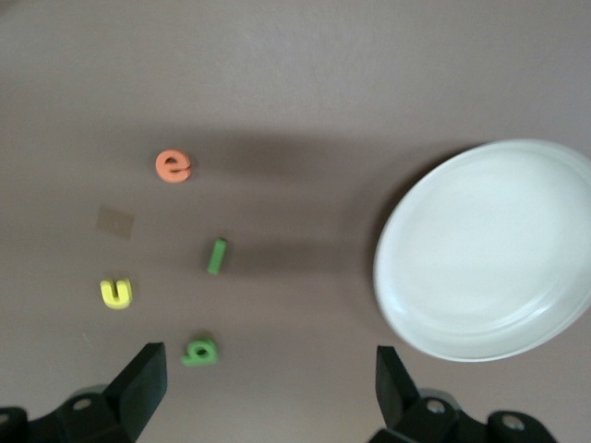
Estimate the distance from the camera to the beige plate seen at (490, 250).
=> 12 in
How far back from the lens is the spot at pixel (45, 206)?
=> 12 in
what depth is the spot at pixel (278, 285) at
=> 13 in
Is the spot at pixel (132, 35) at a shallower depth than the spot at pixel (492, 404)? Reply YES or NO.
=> YES
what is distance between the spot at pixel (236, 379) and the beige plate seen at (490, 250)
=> 11 in
